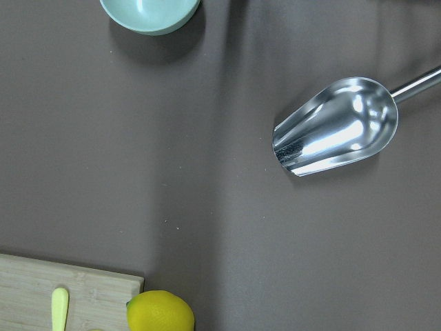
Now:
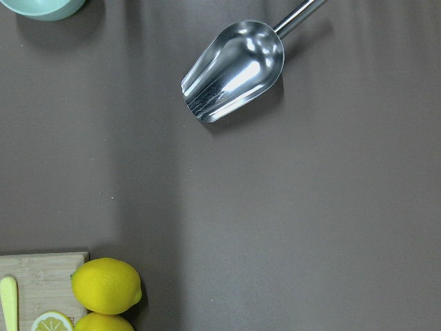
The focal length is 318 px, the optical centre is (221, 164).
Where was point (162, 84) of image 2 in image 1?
[250, 122]
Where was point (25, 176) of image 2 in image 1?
[92, 187]
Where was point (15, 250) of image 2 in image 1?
[70, 260]
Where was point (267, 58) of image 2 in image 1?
[373, 122]
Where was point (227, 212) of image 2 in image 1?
[292, 268]
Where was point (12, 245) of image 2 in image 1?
[68, 253]
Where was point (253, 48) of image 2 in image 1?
[360, 108]
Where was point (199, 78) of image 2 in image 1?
[293, 130]
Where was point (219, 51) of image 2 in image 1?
[321, 105]
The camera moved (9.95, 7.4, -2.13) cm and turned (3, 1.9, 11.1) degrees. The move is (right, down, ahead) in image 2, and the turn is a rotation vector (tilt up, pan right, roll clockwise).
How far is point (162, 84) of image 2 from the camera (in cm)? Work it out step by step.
Match in image 1: (250, 122)
Lens distortion: small
Corrected for the turn = (250, 122) rotated by (-3, -1.9, -11.1) degrees = (232, 135)
Parallax in x = 232 − 162 = 70 px
Pixels from centre = 232 − 221 = 11 px
Depth = (focal length × move right − pixels from centre × move ahead) / parallax = (318 × 9.95 − 11 × (-2.13)) / 70 = (3164.1 − (-23.43)) / 70 = 3187.53 / 70 = 45.5 cm
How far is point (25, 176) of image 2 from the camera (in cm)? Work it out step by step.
Match in image 1: (92, 187)
Lens distortion: small
Corrected for the turn = (92, 187) rotated by (-3, -1.9, -11.1) degrees = (87, 230)
Parallax in x = 87 − 25 = 62 px
Pixels from centre = 87 − 221 = -134 px
Depth = (focal length × move right − pixels from centre × move ahead) / parallax = (318 × 9.95 − (-134) × (-2.13)) / 62 = (3164.1 − 285.42) / 62 = 2878.68 / 62 = 46.4 cm
